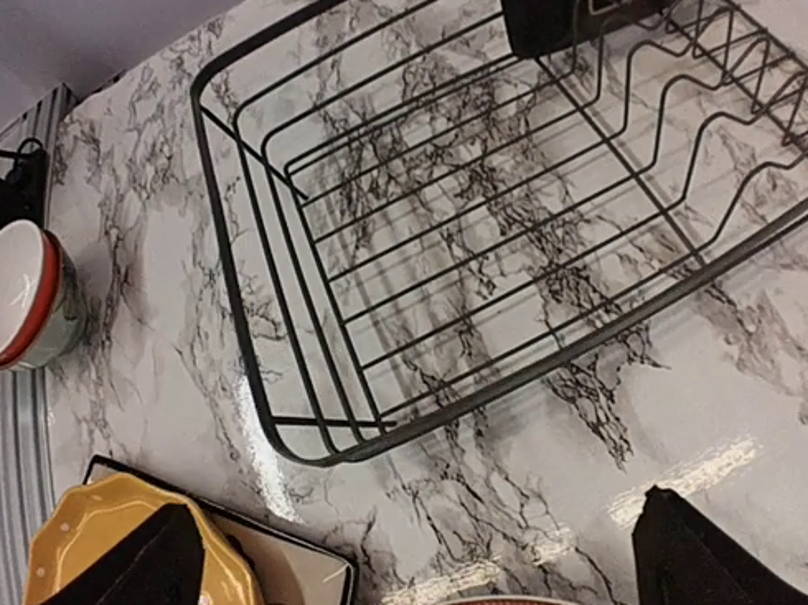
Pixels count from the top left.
Direction to move the gripper sideways, toward the rack @ 470,213: right.
The photo shows the rack @ 470,213, relative to the yellow plate @ 99,513, on the right.
Along the image's vertical axis, the rack @ 470,213 is displaced from the yellow plate @ 99,513 in this direction: up.
